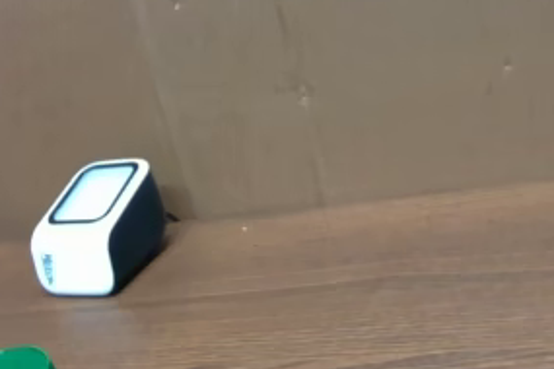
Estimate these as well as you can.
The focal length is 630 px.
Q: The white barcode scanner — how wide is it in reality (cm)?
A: The real-world width of the white barcode scanner is close to 11.6 centimetres.
